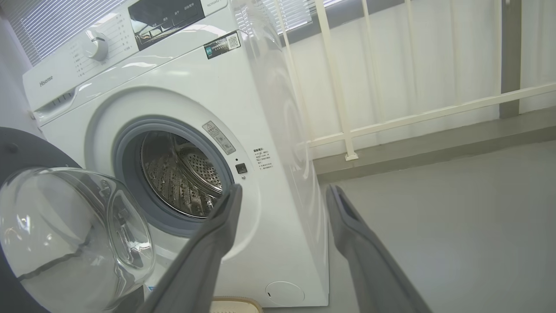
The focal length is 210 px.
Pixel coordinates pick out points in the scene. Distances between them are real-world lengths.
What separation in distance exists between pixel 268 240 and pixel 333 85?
907 millimetres

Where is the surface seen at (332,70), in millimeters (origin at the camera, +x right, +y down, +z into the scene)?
(287, -446, 1095)

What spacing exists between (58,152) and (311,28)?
1.095 m

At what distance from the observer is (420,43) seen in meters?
1.020

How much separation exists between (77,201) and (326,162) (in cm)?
116.4

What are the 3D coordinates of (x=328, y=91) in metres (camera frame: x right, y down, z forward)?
(0.285, -0.358, 1.175)

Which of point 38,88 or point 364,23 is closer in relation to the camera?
point 38,88

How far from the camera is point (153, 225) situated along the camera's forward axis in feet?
1.908

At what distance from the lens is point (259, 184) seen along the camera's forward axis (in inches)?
17.96

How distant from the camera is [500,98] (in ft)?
3.286

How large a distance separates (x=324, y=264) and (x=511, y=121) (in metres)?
1.284

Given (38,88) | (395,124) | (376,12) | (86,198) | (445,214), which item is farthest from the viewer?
(395,124)

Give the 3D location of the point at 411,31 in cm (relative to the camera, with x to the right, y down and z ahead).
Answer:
(64.0, -59.5, 98.8)

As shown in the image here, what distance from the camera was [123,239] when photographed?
417 mm

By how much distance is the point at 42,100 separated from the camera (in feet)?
1.610

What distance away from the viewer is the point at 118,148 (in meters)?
0.512

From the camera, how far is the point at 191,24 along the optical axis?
363mm

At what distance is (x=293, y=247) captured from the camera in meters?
0.501

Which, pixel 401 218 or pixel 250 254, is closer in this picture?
pixel 250 254

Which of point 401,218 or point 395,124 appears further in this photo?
point 395,124

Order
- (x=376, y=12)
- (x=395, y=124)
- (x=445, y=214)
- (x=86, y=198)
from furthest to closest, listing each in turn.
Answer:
(x=395, y=124) → (x=376, y=12) → (x=445, y=214) → (x=86, y=198)

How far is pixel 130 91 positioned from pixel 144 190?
291 mm

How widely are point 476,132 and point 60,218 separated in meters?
1.607
